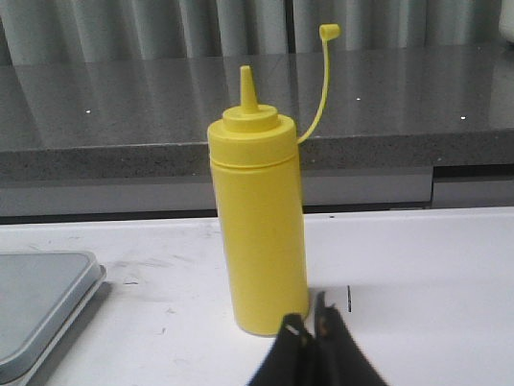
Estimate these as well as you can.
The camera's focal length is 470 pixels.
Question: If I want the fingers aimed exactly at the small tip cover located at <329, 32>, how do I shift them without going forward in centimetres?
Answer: Slide 1.2cm to the right and 7.7cm up.

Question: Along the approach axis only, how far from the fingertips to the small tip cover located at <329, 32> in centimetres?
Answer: The small tip cover located at <329, 32>: 24.8cm.

